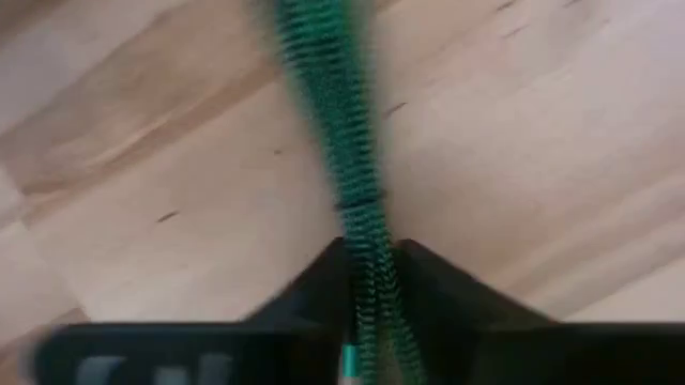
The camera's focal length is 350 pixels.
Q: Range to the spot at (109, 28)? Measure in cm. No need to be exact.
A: Around 10 cm
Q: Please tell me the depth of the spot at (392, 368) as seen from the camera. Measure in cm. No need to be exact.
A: Around 10 cm
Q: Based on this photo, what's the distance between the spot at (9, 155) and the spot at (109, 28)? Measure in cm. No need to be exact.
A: Around 5 cm
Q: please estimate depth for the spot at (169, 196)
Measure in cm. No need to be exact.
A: Around 11 cm
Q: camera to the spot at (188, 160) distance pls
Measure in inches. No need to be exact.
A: Around 4 in
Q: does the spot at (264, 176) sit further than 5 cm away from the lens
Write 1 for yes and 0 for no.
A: 1
